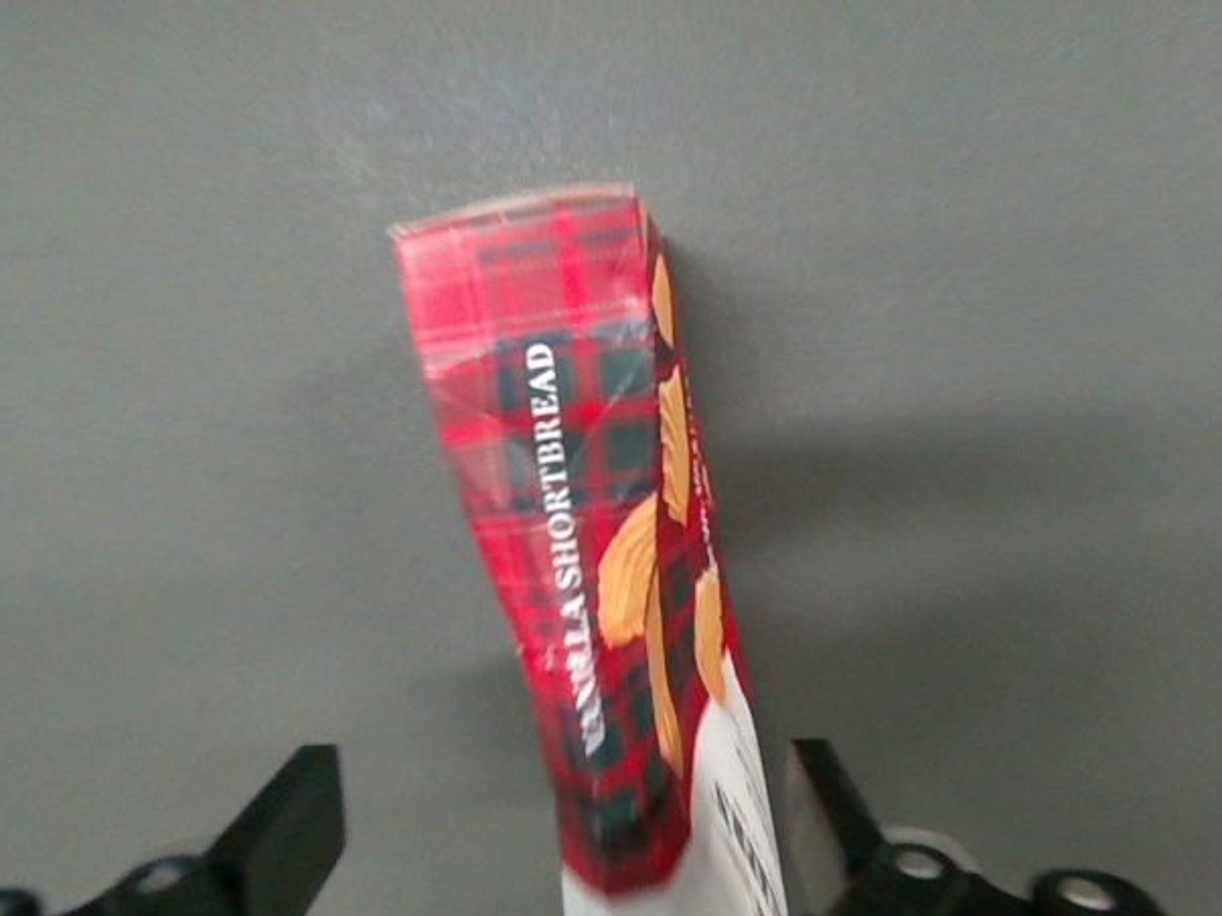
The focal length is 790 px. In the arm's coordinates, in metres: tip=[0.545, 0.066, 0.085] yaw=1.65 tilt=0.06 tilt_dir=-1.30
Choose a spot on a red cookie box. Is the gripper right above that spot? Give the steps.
Red cookie box: pixel (584, 590)
Spot straight below the gripper: (559, 748)
Offset right in the image ~ 0.008 m
Offset up in the image ~ 0.040 m
Image right, in the arm's axes = (cos(yaw), sin(yaw)) = (cos(1.65), sin(1.65)) = (-0.079, 0.997)
Image up, in the arm's axes = (-sin(yaw), cos(yaw)) = (-0.997, -0.079)
Move = offset right * image right + offset up * image up = 0.008 * (-0.079, 0.997) + 0.040 * (-0.997, -0.079) = (-0.041, 0.005) m
Goal = tip + move = (0.545, 0.066) + (-0.041, 0.005) = (0.504, 0.071) m
Distance to move = sqrt((-0.041)**2 + 0.005**2) = 0.041 m
Lined up (within 0.02 m)? 0.041 >= 0.02, so no
